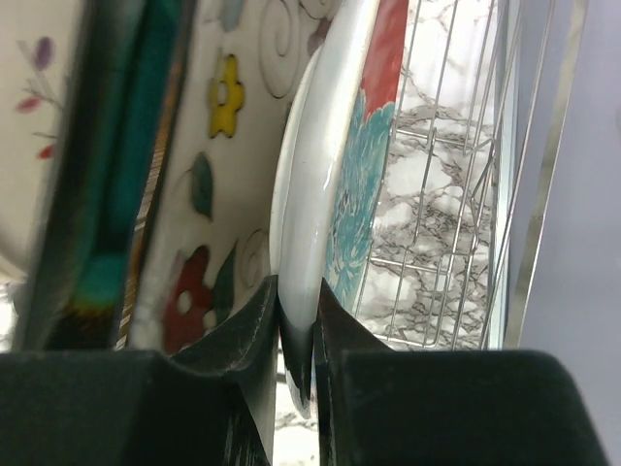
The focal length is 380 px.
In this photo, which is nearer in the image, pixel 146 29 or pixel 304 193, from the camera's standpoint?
pixel 304 193

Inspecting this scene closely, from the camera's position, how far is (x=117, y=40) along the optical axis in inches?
5.08

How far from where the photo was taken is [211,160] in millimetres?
148

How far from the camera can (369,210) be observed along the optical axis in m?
0.246

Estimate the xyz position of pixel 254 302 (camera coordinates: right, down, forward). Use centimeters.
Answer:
(-1.8, 2.0, 11.5)

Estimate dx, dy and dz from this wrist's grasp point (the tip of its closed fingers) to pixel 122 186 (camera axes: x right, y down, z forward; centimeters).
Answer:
(-7.1, -3.9, 0.4)

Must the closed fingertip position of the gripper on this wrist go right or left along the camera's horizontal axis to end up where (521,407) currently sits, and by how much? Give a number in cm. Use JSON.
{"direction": "right", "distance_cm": 2.3}

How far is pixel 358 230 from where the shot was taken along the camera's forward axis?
0.754 feet

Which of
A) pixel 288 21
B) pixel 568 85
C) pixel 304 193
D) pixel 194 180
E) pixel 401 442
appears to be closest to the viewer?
pixel 401 442

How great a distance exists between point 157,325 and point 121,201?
5.8 cm

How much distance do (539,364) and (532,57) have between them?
0.385 meters

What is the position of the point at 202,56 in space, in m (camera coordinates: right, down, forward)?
(-0.036, -0.058, 0.123)

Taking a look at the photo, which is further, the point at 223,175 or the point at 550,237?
the point at 550,237

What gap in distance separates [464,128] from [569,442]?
35.1 centimetres

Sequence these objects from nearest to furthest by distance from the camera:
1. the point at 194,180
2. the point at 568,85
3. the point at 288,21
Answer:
the point at 194,180
the point at 288,21
the point at 568,85

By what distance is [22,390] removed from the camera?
0.033 m

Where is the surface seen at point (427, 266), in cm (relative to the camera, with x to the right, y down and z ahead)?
(10.2, 2.8, 34.1)

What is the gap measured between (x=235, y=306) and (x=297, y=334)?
72 mm

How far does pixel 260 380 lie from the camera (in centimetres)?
8.5

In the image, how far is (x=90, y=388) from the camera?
33 millimetres

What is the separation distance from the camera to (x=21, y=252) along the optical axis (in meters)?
0.172

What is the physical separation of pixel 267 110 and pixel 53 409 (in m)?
0.171

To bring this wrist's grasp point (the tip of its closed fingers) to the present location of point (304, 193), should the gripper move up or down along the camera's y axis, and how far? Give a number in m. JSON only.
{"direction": "up", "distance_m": 0.031}

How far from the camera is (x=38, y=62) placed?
0.165 meters

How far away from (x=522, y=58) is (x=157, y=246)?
0.361 m

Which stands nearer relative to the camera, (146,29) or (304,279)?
(304,279)

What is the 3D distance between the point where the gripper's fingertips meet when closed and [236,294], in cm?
4.7
